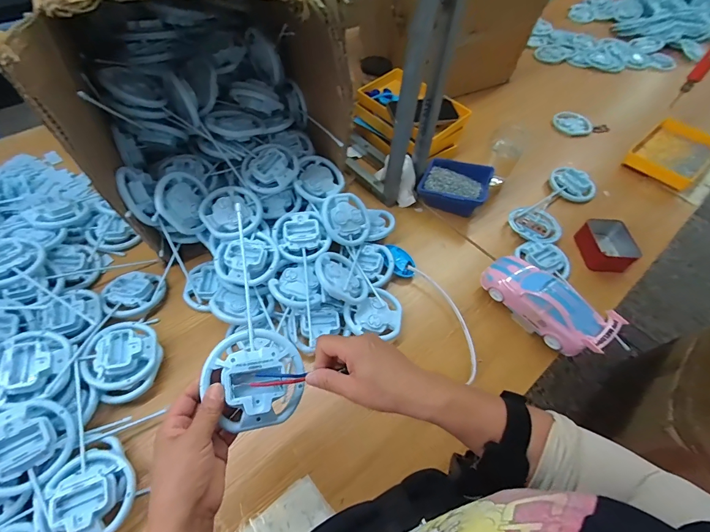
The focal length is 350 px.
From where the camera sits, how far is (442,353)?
24.01 inches

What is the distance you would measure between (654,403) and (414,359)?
70.7 centimetres

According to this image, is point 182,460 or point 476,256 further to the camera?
point 476,256

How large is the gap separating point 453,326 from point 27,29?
681mm

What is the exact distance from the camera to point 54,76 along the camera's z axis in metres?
0.400

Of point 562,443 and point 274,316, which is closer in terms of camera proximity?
point 562,443

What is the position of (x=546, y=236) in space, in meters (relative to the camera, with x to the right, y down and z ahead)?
(0.365, -0.056, 0.671)

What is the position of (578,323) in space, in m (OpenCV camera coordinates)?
(0.330, 0.085, 0.522)

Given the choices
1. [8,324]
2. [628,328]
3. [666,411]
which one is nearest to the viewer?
[8,324]

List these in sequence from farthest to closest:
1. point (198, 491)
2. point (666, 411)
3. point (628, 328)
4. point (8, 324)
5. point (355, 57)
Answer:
1. point (628, 328)
2. point (355, 57)
3. point (666, 411)
4. point (8, 324)
5. point (198, 491)

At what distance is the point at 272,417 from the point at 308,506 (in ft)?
0.635

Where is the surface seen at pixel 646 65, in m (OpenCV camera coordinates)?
(0.747, -0.515, 0.897)

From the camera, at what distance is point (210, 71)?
591 mm

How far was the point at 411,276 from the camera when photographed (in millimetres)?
649

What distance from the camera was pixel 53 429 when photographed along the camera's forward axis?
44.5cm

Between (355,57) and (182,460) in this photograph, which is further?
(355,57)

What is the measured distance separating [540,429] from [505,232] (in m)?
0.473

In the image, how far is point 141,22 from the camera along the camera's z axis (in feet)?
1.856

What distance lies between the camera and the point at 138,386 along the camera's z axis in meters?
0.522

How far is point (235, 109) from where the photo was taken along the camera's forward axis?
2.121ft

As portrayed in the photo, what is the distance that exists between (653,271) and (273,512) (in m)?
1.575

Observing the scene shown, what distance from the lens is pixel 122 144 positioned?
587 mm

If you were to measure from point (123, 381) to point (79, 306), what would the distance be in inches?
6.06
